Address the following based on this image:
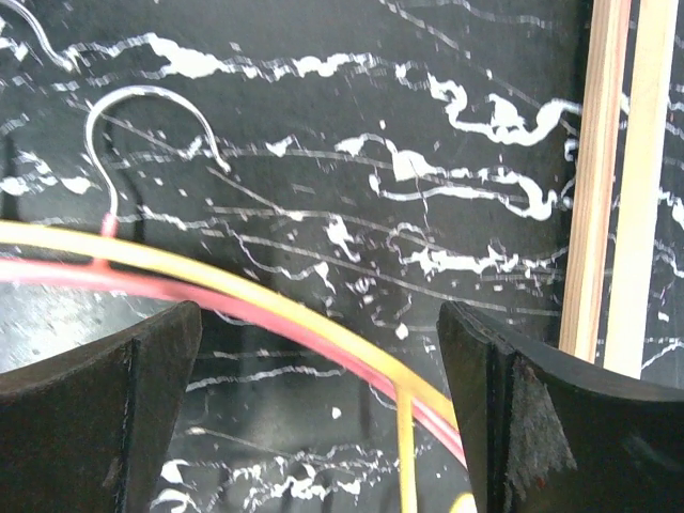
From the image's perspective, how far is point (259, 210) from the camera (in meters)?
0.18

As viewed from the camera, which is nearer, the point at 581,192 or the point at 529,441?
the point at 529,441

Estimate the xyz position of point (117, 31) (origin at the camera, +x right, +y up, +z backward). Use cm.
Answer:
(-9.3, 9.4, -17.0)

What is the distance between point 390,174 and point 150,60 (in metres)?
0.12

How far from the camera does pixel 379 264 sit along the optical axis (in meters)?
0.20

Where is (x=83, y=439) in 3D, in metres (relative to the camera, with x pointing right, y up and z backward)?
(-0.049, -0.034, -0.079)

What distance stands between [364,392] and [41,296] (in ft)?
0.47

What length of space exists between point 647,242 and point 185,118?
8.24 inches

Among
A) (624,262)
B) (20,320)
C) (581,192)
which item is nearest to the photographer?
(20,320)

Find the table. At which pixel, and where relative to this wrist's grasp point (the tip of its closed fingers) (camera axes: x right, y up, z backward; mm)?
[428,128], offset (50, 81, -57)

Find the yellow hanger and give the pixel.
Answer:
(107, 249)

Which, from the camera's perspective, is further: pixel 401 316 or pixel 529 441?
pixel 401 316

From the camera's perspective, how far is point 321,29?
7.57 inches

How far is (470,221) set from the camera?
21.2 cm

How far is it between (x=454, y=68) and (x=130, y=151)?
0.515 feet

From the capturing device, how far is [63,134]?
0.543 ft

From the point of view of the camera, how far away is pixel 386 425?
200 millimetres

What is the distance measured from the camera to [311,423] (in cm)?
19.1

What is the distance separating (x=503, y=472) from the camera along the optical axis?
3.65 inches
